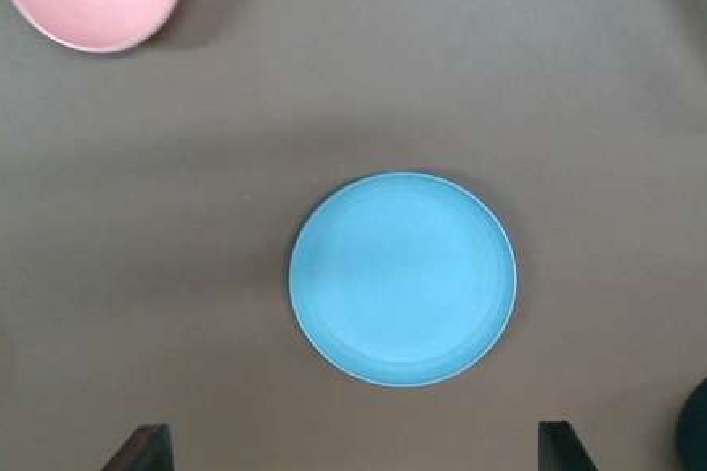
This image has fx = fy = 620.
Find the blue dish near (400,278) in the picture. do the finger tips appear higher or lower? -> lower
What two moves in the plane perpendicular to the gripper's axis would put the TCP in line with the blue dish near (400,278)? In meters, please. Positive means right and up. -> 0.016, -0.055
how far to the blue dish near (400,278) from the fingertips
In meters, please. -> 0.408
